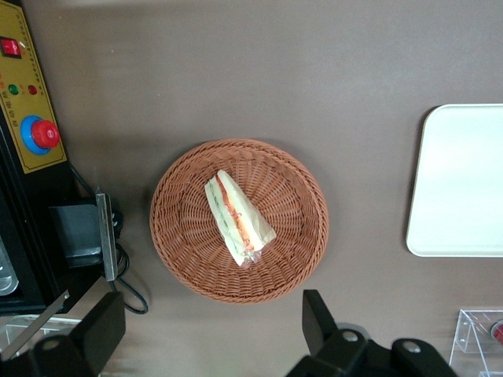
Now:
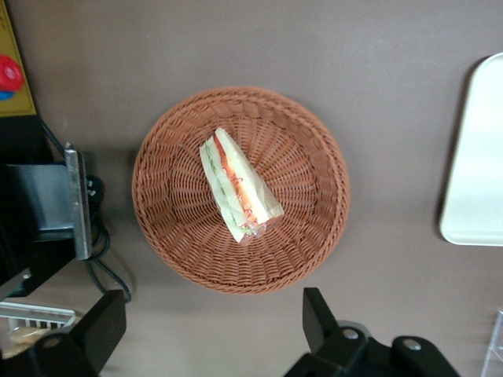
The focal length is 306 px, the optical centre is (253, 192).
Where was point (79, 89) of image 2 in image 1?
[102, 138]
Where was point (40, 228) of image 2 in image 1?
[74, 255]
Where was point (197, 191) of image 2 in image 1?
[203, 219]
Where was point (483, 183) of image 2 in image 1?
[439, 206]
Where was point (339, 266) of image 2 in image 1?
[324, 277]
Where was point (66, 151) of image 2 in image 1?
[96, 194]
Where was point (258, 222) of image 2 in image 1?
[255, 250]
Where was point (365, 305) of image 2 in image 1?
[348, 309]
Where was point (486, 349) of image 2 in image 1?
[452, 341]
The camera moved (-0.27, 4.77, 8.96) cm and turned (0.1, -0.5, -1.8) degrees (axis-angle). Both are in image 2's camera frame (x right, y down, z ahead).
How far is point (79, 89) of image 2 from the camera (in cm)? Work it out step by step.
In image 1: (102, 138)
Lens distortion: small
With the camera's turn undone = (102, 138) rotated by (-0.1, 0.5, 1.8) degrees = (107, 134)
Parallax in y = 134 - 89 = 45 px
Pixels from centre = 134 - 192 = -58 px
Depth = (focal length * move down - pixels from centre * move ahead) / parallax = (306 * 4.77 - (-58) * 8.96) / 45 = (1459.62 - (-519.68)) / 45 = 1979.3 / 45 = 44.0 cm
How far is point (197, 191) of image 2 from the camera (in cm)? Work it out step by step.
In image 1: (203, 219)
Lens distortion: small
With the camera's turn undone = (203, 219) rotated by (-0.1, 0.5, 1.8) degrees = (205, 218)
Parallax in y = 218 - 191 = 27 px
Pixels from centre = 218 - 192 = 26 px
Depth = (focal length * move down - pixels from centre * move ahead) / parallax = (306 * 4.77 - 26 * 8.96) / 27 = (1459.62 - 232.96) / 27 = 1226.66 / 27 = 45.4 cm
